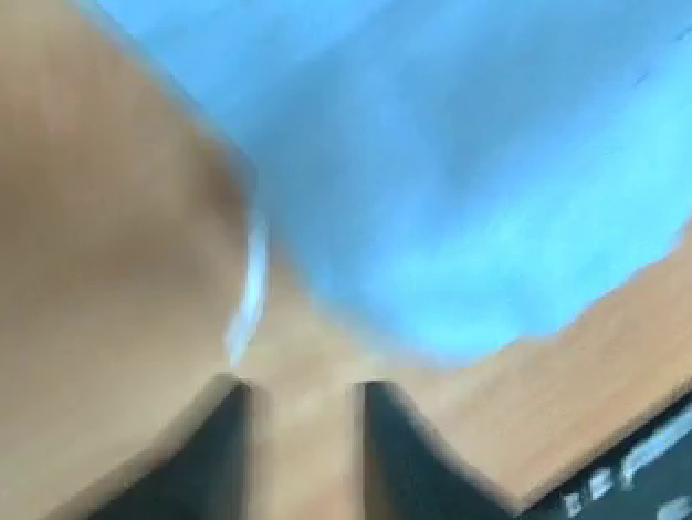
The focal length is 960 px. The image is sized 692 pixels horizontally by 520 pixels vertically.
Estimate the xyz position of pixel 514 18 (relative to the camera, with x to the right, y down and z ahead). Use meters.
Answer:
(0.031, -0.044, 0.177)

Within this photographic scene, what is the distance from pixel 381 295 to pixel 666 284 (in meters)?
0.09

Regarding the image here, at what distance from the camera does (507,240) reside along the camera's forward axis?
0.20 m

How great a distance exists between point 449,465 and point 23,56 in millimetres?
85

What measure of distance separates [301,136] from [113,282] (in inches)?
1.62

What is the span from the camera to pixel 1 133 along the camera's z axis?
5.57 inches

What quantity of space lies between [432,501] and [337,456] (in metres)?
0.12

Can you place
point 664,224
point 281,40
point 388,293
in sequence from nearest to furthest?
1. point 281,40
2. point 388,293
3. point 664,224

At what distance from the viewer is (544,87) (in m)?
0.18

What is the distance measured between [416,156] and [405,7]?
1.10 inches

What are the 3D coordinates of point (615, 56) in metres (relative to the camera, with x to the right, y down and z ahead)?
(0.052, -0.039, 0.188)

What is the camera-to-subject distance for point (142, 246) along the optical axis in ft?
0.53

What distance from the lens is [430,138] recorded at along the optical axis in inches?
7.04

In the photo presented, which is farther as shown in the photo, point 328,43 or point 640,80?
point 640,80

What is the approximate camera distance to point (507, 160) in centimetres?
18.7

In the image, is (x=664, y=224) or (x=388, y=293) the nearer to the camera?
(x=388, y=293)

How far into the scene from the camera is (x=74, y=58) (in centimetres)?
14.1

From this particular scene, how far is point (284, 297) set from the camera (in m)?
0.18

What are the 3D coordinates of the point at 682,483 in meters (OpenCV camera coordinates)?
(0.100, 0.067, 0.287)

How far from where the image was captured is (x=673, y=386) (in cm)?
26.1

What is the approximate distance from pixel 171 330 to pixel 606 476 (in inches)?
5.79

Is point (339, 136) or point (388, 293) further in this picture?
point (388, 293)

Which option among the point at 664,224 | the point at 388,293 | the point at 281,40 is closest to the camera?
the point at 281,40
